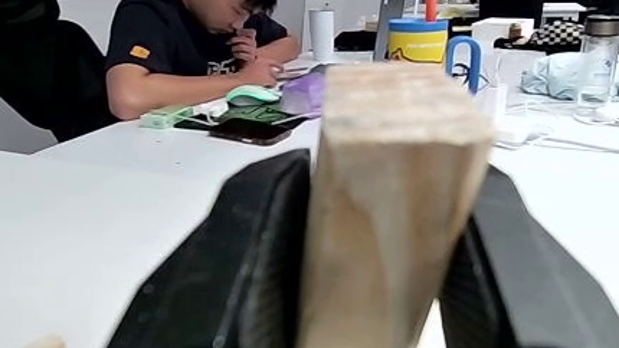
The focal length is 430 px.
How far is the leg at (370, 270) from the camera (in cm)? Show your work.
True span ≈ 2.3 cm
Endpoints: (304, 260), (443, 281)
Apparent span = √((443 - 304)² + (281 - 260)²) = 141 px
Distance from the camera = focal length · true span / apparent span = 430 · 2.3 / 141 = 7.0 cm
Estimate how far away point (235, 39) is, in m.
1.14
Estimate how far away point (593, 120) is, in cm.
77.9
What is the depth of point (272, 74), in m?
1.13
